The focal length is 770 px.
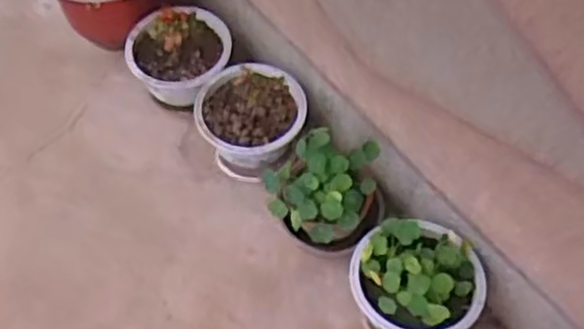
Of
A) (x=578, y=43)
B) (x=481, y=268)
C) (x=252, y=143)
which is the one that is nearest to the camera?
(x=578, y=43)

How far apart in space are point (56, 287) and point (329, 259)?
0.533m

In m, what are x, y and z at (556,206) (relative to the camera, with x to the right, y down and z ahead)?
(0.380, 0.062, 1.168)

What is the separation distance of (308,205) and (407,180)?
0.659ft

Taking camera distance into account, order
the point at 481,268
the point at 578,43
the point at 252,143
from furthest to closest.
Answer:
the point at 252,143 > the point at 481,268 > the point at 578,43

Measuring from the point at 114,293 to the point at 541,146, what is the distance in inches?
31.29

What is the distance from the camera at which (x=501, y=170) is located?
1.255 m

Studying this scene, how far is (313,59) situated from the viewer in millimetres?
1531

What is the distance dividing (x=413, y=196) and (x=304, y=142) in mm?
231

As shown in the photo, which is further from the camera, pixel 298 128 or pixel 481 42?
pixel 298 128

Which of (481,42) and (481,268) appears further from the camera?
(481,268)

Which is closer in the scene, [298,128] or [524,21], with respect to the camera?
[524,21]

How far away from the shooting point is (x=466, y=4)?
44.06 inches

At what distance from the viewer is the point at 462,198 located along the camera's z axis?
4.506 feet

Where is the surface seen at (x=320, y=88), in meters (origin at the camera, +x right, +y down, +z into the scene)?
(0.053, -0.152, 1.552)

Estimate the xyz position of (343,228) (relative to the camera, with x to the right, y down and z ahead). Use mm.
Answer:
(92, 118, 1425)

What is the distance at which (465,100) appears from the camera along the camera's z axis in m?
1.248

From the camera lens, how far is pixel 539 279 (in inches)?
50.67

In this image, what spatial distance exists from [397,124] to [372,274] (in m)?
0.274

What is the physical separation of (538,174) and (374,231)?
307mm

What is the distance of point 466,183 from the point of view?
4.420ft

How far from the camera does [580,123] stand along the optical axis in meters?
1.087

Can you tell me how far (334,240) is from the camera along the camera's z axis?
4.719ft
